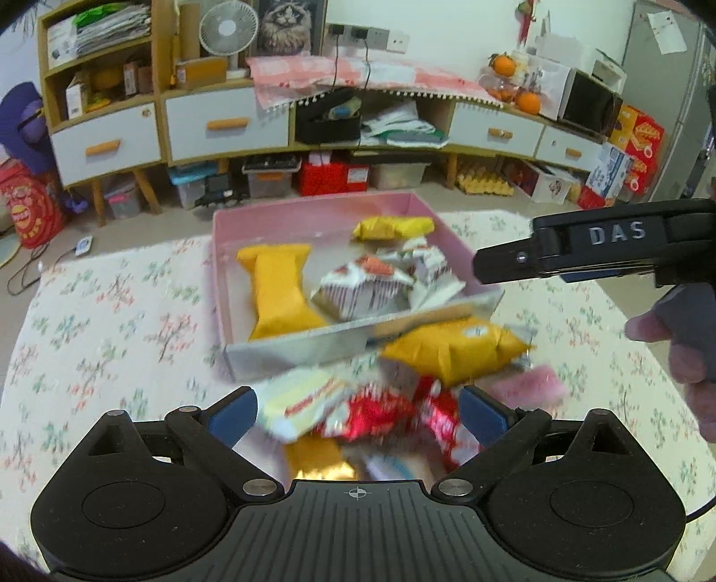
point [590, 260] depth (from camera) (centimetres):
11.4
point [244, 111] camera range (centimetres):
78.1
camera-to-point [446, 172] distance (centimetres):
122.0
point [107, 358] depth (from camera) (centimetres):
24.4
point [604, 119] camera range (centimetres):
105.2
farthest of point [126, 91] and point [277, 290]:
point [126, 91]
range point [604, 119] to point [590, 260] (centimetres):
165.3
